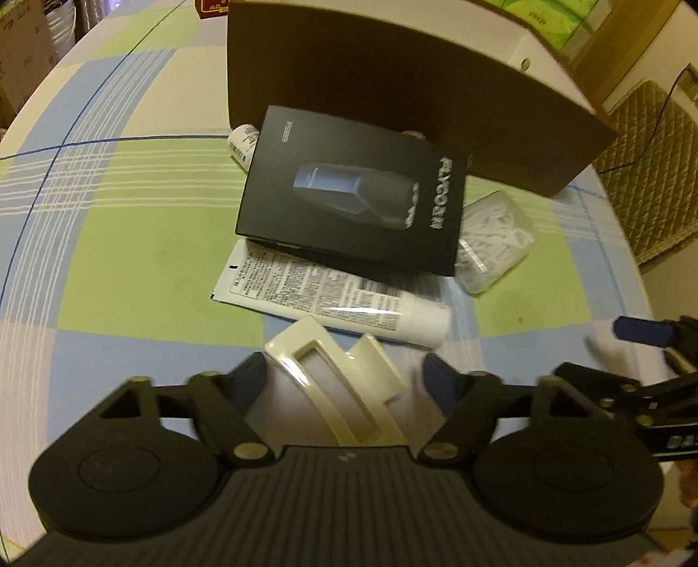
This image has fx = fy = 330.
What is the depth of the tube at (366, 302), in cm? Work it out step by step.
True span ~ 14.2 cm
Edges: (224, 269), (450, 322)
Span in pixels = sqrt((450 - 224)**2 + (322 - 269)**2) = 232 px
Distance = focal length * true span / span in pixels = 330 * 14.2 / 232 = 20.2 cm
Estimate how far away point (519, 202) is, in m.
0.290
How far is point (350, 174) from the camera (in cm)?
17.5
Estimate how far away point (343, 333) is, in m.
0.193
